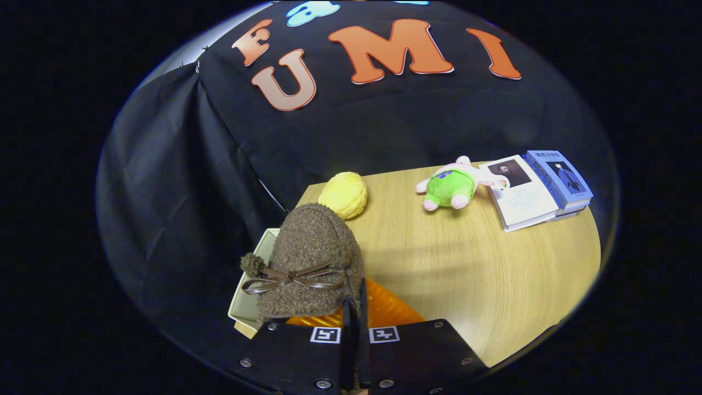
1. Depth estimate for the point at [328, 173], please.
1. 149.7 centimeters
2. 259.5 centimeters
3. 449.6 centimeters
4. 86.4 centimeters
4
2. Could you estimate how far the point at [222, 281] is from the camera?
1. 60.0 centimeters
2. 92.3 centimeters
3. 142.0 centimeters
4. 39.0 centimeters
1
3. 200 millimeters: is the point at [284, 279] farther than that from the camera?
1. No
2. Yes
1
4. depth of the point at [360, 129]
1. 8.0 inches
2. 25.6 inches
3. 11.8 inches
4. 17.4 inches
2
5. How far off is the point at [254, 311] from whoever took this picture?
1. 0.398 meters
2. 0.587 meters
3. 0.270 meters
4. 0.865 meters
3
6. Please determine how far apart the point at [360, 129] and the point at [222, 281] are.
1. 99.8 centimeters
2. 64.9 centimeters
1
